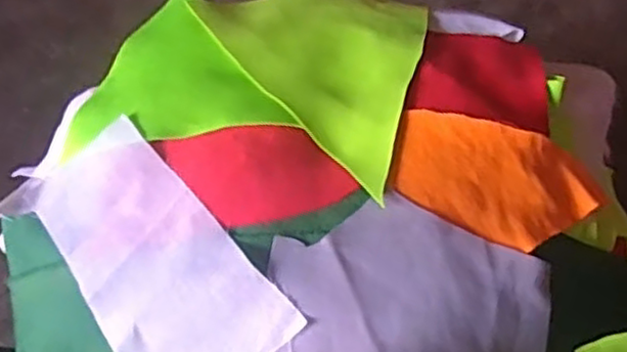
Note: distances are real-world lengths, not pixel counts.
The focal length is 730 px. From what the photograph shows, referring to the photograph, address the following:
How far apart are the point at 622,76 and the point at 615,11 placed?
0.379 ft

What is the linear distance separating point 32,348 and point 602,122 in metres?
0.358

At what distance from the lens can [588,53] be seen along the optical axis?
1.046 m

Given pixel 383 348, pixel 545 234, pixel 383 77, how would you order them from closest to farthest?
1. pixel 383 348
2. pixel 545 234
3. pixel 383 77

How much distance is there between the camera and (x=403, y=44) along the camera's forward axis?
43.5 cm

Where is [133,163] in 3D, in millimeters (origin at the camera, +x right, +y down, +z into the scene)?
(-98, -7, 402)

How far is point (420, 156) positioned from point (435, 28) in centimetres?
10.9

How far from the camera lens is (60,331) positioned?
15.37 inches

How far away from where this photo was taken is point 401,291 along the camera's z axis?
35.3 centimetres

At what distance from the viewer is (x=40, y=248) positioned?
1.352 ft

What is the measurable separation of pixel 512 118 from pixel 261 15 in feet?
0.546

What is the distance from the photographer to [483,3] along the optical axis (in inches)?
42.26

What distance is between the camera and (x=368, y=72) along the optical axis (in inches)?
16.58

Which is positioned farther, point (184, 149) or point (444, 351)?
point (184, 149)

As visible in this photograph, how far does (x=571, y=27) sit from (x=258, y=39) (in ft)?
2.499

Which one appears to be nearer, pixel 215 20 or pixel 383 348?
pixel 383 348

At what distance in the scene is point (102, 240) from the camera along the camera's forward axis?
393 millimetres

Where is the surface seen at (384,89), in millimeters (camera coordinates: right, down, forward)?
(40, -49, 413)

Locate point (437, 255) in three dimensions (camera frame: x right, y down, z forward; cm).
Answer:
(6.2, 4.0, 36.1)

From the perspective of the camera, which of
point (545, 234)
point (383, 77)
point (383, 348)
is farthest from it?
point (383, 77)

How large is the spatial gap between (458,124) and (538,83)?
0.222 ft

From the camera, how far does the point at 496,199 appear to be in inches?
15.11

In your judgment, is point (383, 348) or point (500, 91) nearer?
point (383, 348)
